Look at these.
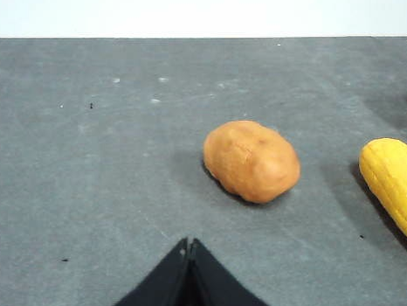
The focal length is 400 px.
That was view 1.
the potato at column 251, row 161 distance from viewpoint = 0.301 m
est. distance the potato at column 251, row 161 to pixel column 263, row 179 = 0.016 m
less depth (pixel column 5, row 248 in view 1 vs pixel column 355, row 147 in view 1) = pixel column 5, row 248 in view 1
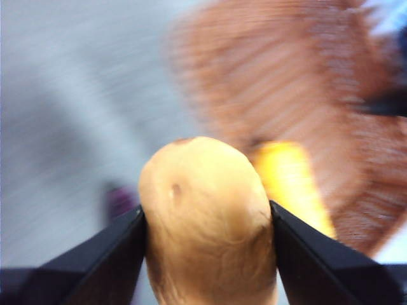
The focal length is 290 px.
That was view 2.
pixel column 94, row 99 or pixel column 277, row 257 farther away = pixel column 94, row 99
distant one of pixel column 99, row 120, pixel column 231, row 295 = pixel column 99, row 120
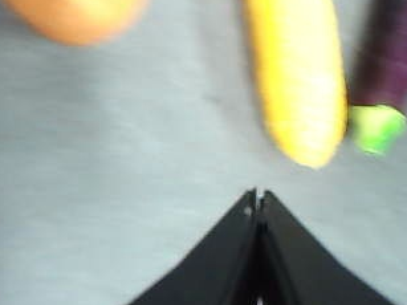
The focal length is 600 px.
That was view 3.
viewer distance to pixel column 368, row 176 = 0.336 m
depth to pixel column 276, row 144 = 0.316 m
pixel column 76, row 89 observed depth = 0.280 m
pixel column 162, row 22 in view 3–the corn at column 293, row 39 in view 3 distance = 0.068 m
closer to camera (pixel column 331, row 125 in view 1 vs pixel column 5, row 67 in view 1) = pixel column 331, row 125 in view 1
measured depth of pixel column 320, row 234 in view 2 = 0.096 m
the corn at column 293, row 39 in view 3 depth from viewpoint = 0.292 m
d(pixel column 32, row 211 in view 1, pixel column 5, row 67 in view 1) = 0.336 m
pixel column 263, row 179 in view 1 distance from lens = 0.297 m
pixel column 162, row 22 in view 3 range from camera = 0.305 m
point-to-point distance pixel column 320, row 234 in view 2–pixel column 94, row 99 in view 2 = 0.383 m
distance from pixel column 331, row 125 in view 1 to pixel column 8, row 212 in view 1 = 0.347 m
